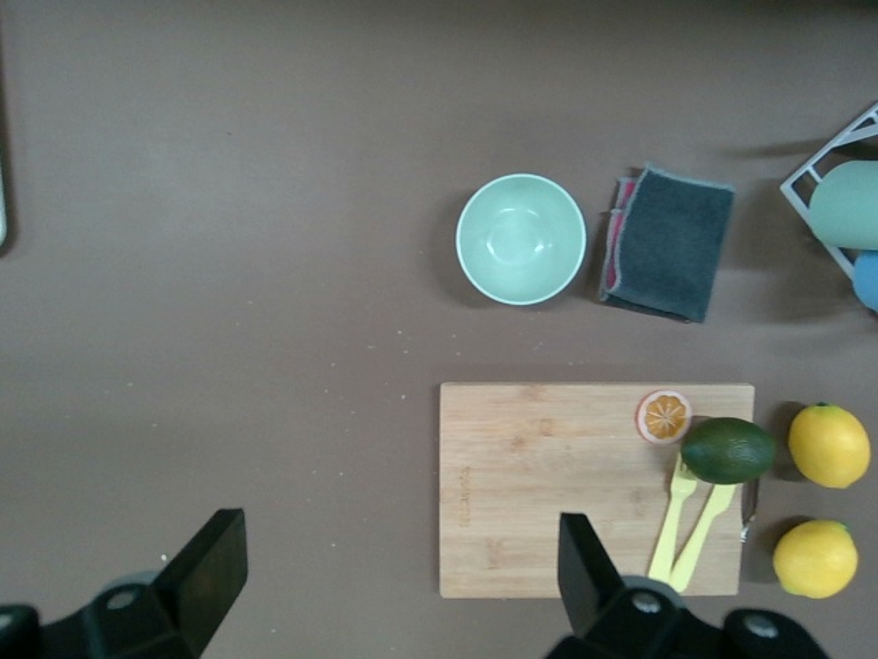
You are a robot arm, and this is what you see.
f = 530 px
> Tell me how wide the green bowl at pixel (523, 225) is.
4.7 in.
> How much is the distance from the green bowl at pixel (523, 225) to the cutting board at pixel (531, 452)?
9.2 in.
